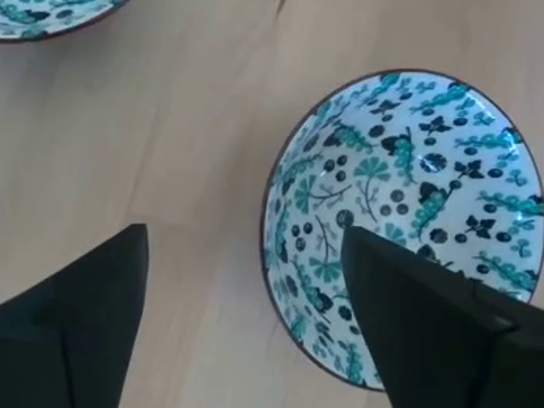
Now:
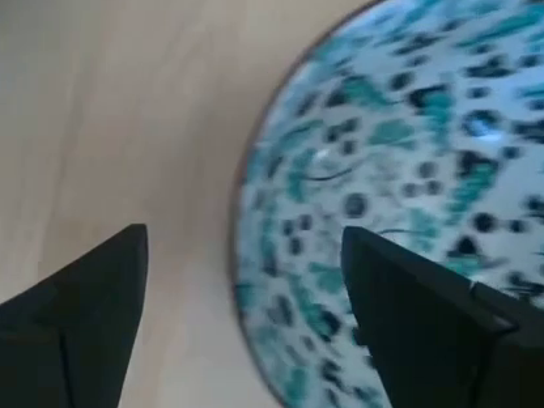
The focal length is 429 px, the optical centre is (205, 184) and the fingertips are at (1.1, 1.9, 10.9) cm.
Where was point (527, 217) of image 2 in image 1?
[466, 231]
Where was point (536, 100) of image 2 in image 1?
[467, 148]
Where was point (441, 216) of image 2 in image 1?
[408, 230]
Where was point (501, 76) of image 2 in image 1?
[441, 130]
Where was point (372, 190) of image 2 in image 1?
[356, 208]
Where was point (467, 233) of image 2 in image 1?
[426, 243]
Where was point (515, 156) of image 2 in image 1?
[457, 187]
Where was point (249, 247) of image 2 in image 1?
[270, 239]
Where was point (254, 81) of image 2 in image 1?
[276, 119]
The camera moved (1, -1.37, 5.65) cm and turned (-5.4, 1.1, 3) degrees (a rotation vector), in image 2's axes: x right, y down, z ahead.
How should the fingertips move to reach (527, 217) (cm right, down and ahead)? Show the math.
Same point in image 1: (466, 231)
Lens distortion: small
Without the rotation = (466, 231) rotated by (5.4, -1.1, -3) degrees = (455, 177)
Shift in x = 455 - 527 = -72 px
Pixels from centre = 455 - 205 = 250 px
Depth = (focal length * move right - pixels from centre * move ahead) / shift = (429 * 1 - 250 * 5.65) / (-72) = (429 - 1412.5) / (-72) = -983.5 / (-72) = 13.7 cm
Right of the camera: about 10.5 cm
Down from the camera: about 1.1 cm
From the fingertips = (right, down, depth) - fingertips = (10.5, 1.1, 13.7) - (1.1, 1.9, 10.9) = (9.4, -0.8, 2.8) cm
Would the fingertips close on that exact spot? no
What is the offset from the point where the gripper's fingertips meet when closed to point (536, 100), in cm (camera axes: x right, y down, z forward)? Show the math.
Same point in image 1: (467, 148)
Lens distortion: small
Without the rotation = (467, 148) rotated by (5.4, -1.1, -3) degrees = (456, 94)
Shift in x = 456 - 536 = -80 px
Pixels from centre = 456 - 205 = 251 px
Depth = (focal length * move right - pixels from centre * move ahead) / shift = (429 * 1 - 251 * 5.65) / (-80) = (429 - 1418.15) / (-80) = -989.15 / (-80) = 12.4 cm
Right of the camera: about 9.7 cm
Down from the camera: about -2.5 cm
From the fingertips = (right, down, depth) - fingertips = (9.7, -2.5, 12.4) - (1.1, 1.9, 10.9) = (8.6, -4.4, 1.5) cm
Would the fingertips close on that exact spot? no
